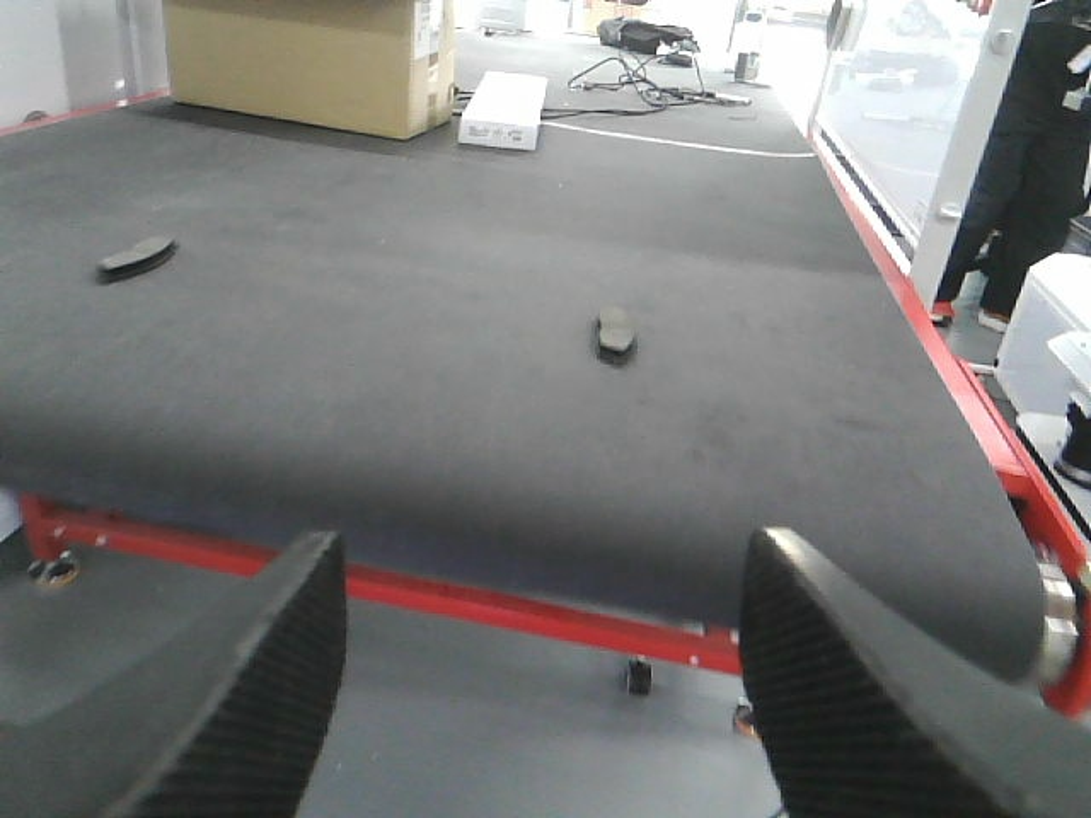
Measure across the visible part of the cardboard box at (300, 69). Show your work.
Real size ≈ 49.8 cm
Edge pixels: (171, 69), (452, 69)
Size in pixels = 452 - 171 = 281 px
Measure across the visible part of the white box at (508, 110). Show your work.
Real size ≈ 13.3 cm
Edge pixels: (468, 106), (539, 114)
Size in pixels = sqrt((539 - 468)^2 + (114 - 106)^2) = 71 px
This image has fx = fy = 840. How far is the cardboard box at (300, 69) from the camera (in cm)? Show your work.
Distance from the camera = focal length * real size / size in pixels = 840 * 49.8 / 281 = 148.9 cm
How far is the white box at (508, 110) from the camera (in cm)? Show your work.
Distance from the camera = focal length * real size / size in pixels = 840 * 13.3 / 71 = 157.4 cm
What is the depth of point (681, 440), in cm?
65.9
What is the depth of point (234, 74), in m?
1.492
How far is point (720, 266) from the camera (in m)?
1.045
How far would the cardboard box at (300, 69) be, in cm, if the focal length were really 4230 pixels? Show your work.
Distance from the camera = focal length * real size / size in pixels = 4230 * 49.8 / 281 = 749.7 cm
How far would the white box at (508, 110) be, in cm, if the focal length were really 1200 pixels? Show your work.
Distance from the camera = focal length * real size / size in pixels = 1200 * 13.3 / 71 = 224.8 cm
